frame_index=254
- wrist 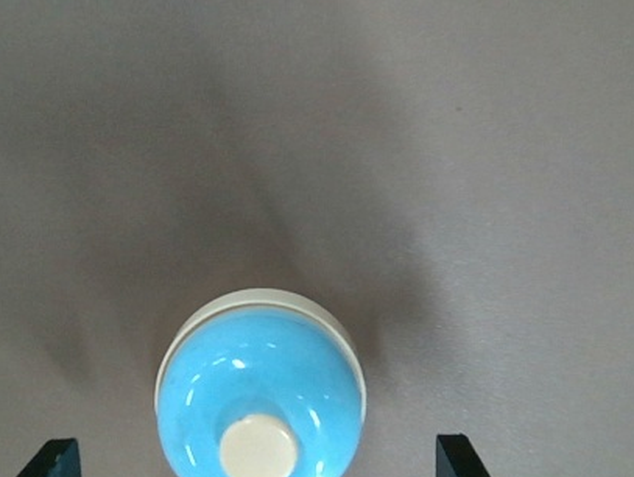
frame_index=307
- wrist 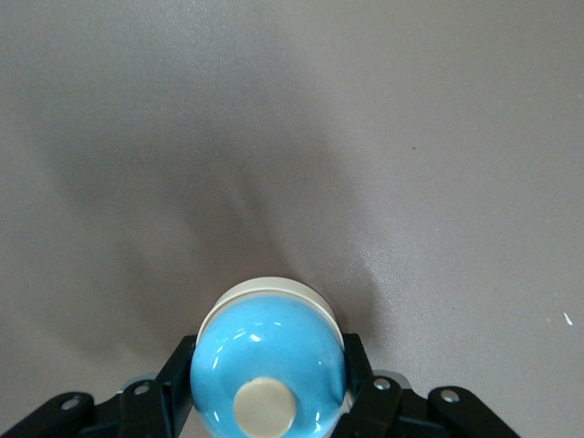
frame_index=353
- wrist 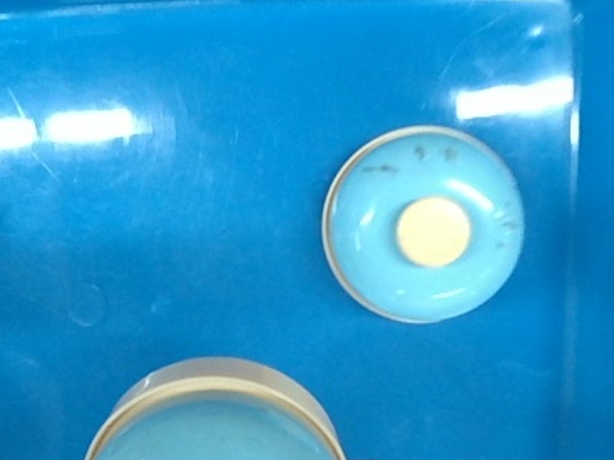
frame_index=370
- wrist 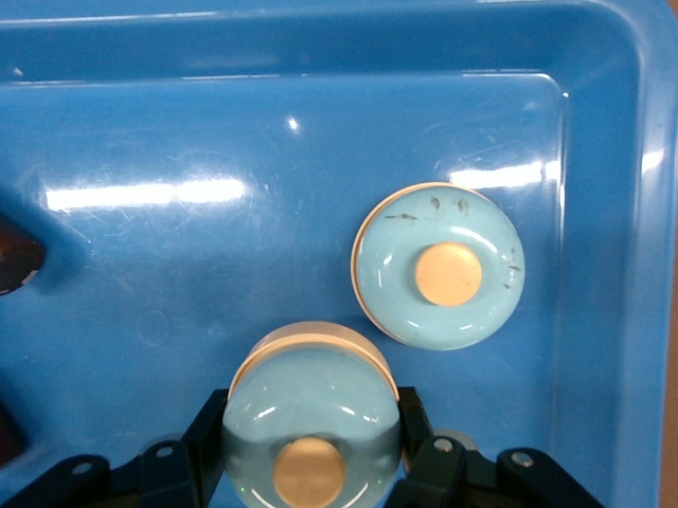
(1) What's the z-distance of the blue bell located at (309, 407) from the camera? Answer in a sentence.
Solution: The depth at the blue bell located at (309, 407) is 11.5 centimetres.
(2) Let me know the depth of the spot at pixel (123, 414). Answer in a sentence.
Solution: Measured from the camera, the spot at pixel (123, 414) is 18.8 centimetres away.
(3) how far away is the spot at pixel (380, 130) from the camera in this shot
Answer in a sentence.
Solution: Looking through the camera, the spot at pixel (380, 130) is about 16.6 centimetres away.
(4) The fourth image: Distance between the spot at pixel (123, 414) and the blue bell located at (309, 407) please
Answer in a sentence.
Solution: The distance from the spot at pixel (123, 414) to the blue bell located at (309, 407) is 12.1 centimetres.
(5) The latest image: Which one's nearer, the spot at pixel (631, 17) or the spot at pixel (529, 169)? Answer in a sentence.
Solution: In the depth comparison of the spot at pixel (631, 17) and the spot at pixel (529, 169), the closer one is the spot at pixel (631, 17).
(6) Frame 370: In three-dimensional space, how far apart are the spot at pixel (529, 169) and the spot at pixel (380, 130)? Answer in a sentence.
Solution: The Euclidean distance from the spot at pixel (529, 169) to the spot at pixel (380, 130) measures 6.1 centimetres.
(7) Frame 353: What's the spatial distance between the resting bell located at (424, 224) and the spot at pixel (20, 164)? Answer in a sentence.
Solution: In the real scene, the resting bell located at (424, 224) and the spot at pixel (20, 164) are separated by 15.0 centimetres, point to point.
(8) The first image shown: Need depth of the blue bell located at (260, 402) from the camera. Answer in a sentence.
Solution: Seen from the camera, the blue bell located at (260, 402) lies at a depth of 15.3 centimetres.
